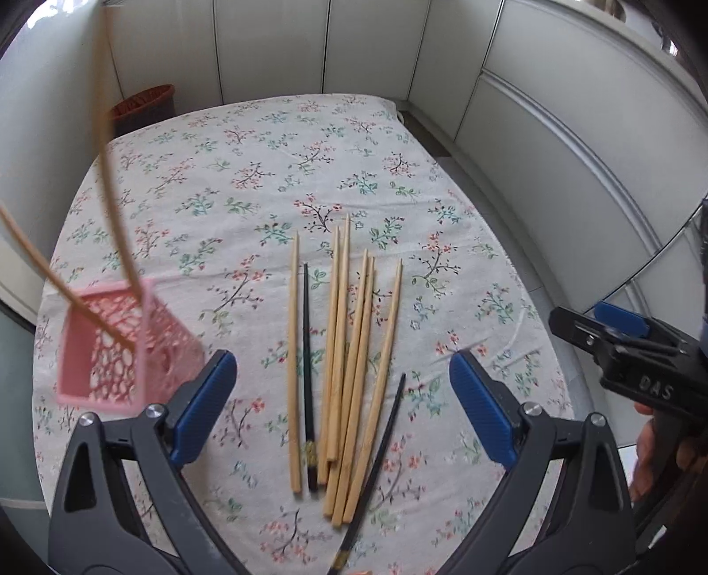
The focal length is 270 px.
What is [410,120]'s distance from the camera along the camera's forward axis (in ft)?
3.52

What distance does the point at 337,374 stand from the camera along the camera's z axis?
199 mm

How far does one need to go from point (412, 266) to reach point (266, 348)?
0.16 metres

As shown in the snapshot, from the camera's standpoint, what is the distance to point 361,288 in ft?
0.80

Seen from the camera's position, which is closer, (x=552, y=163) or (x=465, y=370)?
(x=465, y=370)

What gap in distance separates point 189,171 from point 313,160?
0.568ft

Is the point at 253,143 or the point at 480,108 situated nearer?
the point at 253,143

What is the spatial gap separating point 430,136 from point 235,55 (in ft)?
2.80

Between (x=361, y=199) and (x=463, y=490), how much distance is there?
315 millimetres

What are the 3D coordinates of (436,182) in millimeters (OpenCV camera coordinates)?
(127, -130, 337)

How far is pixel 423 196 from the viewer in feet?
1.06

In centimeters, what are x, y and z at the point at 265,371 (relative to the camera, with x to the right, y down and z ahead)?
(-6.1, 7.3, 20.1)

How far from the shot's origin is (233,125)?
14.63 inches

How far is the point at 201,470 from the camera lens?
0.490ft

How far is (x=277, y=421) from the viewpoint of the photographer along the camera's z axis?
18.1 cm

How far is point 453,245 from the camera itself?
28.5 centimetres

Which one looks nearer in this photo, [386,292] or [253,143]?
[386,292]

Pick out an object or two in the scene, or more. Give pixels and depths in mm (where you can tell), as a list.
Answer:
- floral tablecloth (248, 177): 311 mm
- pink lattice basket (115, 350)
